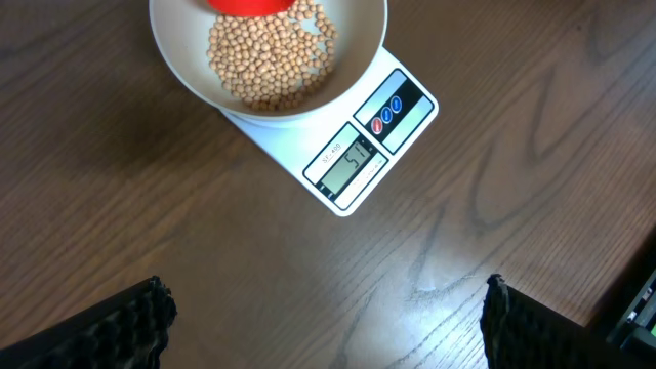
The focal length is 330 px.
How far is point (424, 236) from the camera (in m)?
0.336
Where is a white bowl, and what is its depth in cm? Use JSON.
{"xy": [182, 18], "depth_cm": 25.4}
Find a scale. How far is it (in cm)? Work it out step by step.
Location: (340, 152)
Edges: (283, 167), (387, 51)
Size in the image = sqrt((387 - 283)**2 + (167 - 51)**2) = 156 px
Actual size ~ 15.1 cm
Distance from the camera = focal length * actual size / size in the image = 330 * 15.1 / 156 = 31.9 cm
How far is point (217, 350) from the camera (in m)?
0.310
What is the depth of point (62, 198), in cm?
30.7
